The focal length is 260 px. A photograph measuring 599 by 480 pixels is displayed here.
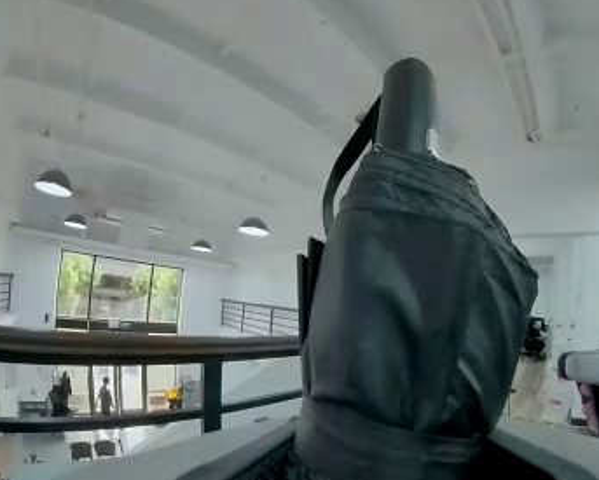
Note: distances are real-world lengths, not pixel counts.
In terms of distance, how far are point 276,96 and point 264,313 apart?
4466mm

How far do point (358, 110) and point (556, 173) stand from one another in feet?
8.95

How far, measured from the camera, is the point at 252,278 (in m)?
7.01

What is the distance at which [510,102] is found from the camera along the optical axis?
7.120 ft

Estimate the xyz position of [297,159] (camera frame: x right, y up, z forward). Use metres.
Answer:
(-0.061, 1.472, 4.938)

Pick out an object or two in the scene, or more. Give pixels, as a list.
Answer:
- umbrella (414, 302)

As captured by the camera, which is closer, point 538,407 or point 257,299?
point 538,407

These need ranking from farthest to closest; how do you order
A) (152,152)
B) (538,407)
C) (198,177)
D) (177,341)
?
(198,177) > (152,152) > (538,407) > (177,341)

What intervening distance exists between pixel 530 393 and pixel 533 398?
0.25 m

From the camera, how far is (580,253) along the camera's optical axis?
184.5 cm

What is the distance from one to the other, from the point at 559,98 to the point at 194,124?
4985mm

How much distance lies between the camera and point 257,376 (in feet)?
7.55

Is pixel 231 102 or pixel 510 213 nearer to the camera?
pixel 510 213

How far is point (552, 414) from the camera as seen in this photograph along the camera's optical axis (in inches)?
62.26

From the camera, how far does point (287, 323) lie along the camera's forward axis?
538.8 centimetres

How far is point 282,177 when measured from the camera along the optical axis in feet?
17.95

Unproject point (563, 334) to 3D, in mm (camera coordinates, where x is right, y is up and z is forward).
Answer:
(3472, -1161, 2221)

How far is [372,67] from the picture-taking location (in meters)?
2.54
